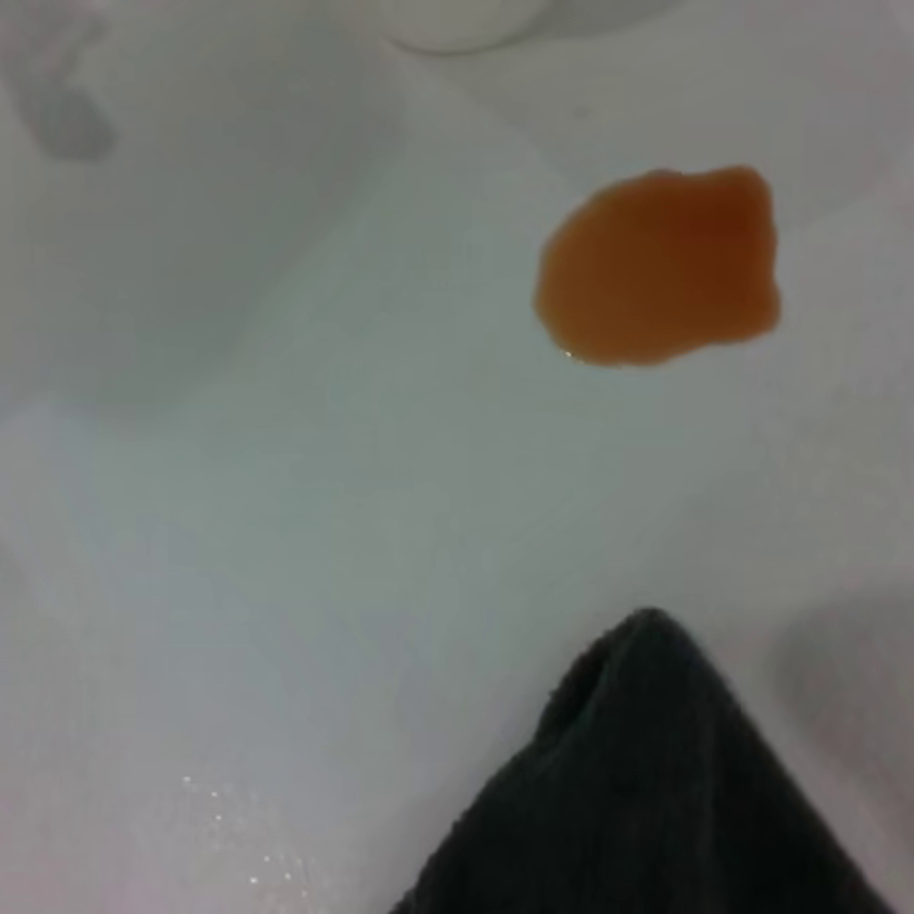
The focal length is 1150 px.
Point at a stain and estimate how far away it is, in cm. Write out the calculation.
Position in the image: (659, 263)
Edge pixels: (537, 274), (775, 260)
Apparent size = √((775 − 537)² + (274 − 260)²) = 238 px
Actual size ≈ 4.6 cm
Depth = focal length × actual size / apparent size = 1150 × 4.6 / 238 = 22.2 cm
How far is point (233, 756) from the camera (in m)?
0.22
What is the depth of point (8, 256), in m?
0.25
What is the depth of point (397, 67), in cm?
24.9
